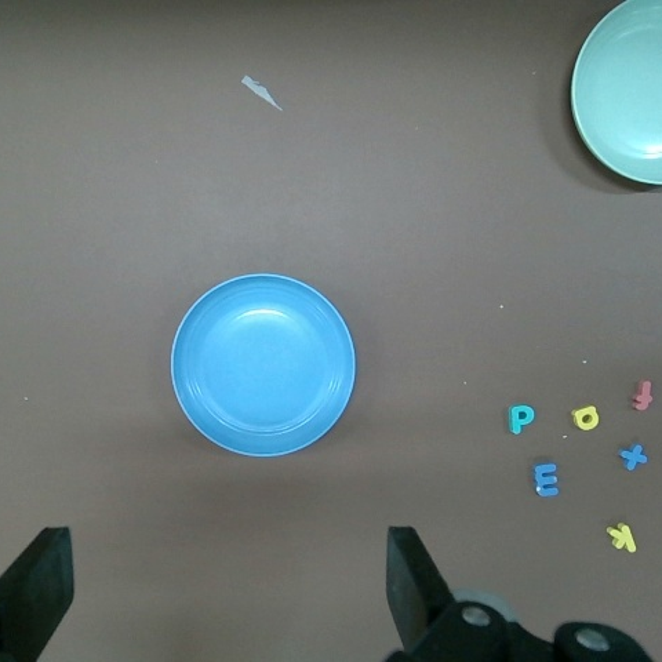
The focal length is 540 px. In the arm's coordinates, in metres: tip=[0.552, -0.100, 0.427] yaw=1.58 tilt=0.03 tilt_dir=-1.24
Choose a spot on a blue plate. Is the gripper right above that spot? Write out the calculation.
Blue plate: pixel (262, 350)
Going straight down, the gripper lands at: (266, 356)
Error right in the picture: about -0.003 m
Error up in the picture: about 0.006 m
Picture right, in the arm's axes = (cos(yaw), sin(yaw)) = (cos(1.58), sin(1.58)) = (-0.009, 1.000)
Picture up, in the arm's axes = (-sin(yaw), cos(yaw)) = (-1.000, -0.009)
Move = error right * picture right + error up * picture up = -0.003 * (-0.009, 1.000) + 0.006 * (-1.000, -0.009) = (-0.006, -0.003) m
New position = tip + move = (0.552, -0.100) + (-0.006, -0.003) = (0.546, -0.103) m
Distance to move = sqrt((-0.006)^2 + (-0.003)^2) = 0.007 m
Lined up (within 0.02 m)? 0.007 < 0.02, so yes
